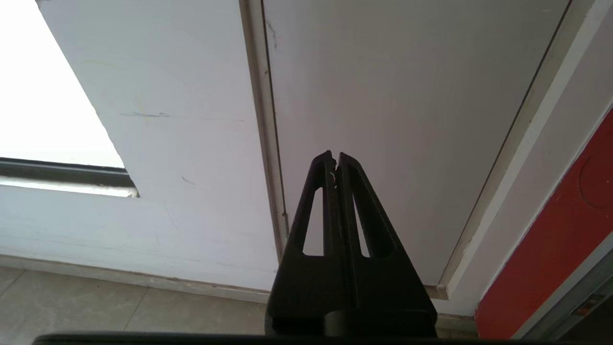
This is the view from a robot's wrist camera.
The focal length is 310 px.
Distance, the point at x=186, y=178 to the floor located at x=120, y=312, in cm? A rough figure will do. 77cm
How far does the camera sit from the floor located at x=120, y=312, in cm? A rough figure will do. 124cm
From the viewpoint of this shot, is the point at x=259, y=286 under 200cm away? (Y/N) Y
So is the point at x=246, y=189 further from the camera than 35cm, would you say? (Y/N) Y
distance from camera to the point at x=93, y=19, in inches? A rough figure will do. 24in
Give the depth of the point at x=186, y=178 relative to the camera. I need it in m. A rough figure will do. 0.86m
